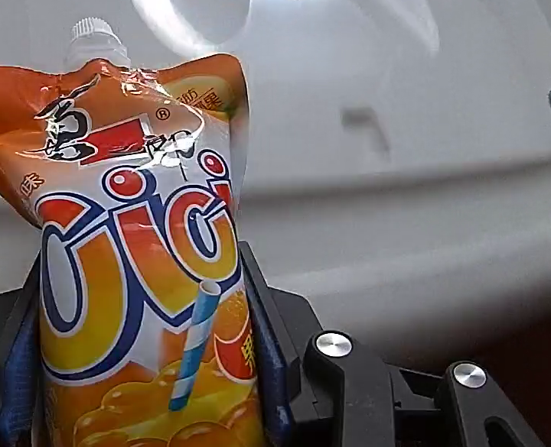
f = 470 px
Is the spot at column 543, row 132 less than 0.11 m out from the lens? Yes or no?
no
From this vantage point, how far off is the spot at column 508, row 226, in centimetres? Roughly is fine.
21 cm
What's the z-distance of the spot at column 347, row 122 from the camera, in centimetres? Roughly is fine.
21 cm
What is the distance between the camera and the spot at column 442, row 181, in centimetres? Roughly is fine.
21 cm
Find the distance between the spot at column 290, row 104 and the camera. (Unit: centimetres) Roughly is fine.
21 cm
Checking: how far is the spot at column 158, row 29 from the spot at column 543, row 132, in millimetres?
228 mm
